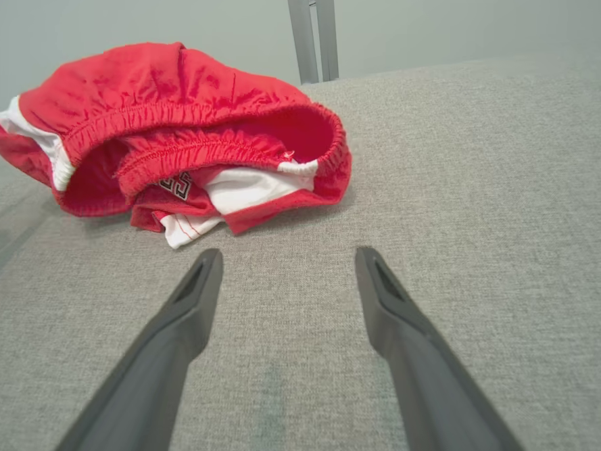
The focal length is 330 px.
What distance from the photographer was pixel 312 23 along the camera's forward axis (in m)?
0.62

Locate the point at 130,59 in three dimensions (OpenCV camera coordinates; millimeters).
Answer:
(-108, -105, 204)

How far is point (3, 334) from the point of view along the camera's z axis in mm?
180

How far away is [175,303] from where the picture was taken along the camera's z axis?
3.28 inches

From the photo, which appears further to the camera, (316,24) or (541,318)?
(316,24)

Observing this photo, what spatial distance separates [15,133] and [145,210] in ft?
0.33

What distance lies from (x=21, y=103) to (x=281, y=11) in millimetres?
521

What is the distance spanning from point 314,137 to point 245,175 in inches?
1.81

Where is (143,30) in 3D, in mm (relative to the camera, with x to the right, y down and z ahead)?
(-298, -373, 612)

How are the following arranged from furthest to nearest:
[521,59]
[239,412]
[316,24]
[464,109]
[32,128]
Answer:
[316,24] > [521,59] > [464,109] > [32,128] > [239,412]

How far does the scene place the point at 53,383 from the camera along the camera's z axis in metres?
0.16

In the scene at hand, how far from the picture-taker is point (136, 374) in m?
0.06

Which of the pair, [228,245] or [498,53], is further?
[498,53]

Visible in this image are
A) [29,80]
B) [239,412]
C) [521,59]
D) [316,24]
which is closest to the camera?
[239,412]

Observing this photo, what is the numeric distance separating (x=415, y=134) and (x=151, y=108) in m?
0.18

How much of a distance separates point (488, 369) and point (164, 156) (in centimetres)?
18.9

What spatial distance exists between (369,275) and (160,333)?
2.24 inches

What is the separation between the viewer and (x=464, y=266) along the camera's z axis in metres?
0.17

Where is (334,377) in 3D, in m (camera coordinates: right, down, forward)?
(0.015, 0.066, 0.144)

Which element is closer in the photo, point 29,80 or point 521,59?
point 521,59

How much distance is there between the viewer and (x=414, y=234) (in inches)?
7.44

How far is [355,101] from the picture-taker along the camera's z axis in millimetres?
317

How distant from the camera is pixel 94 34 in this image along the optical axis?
615mm
